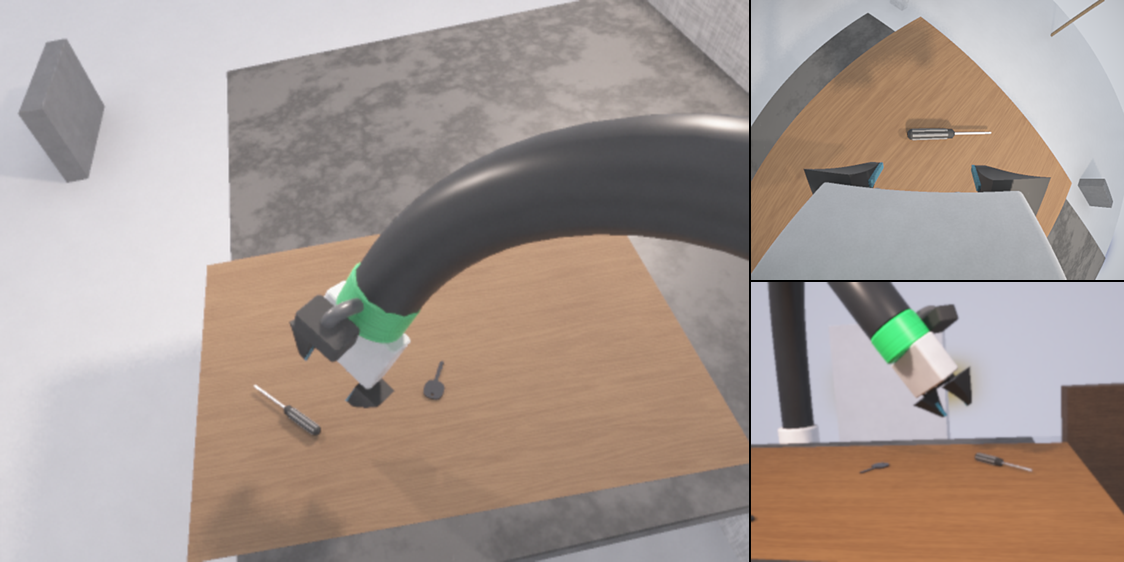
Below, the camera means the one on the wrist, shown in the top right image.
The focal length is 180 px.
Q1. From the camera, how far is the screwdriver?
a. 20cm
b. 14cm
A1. a

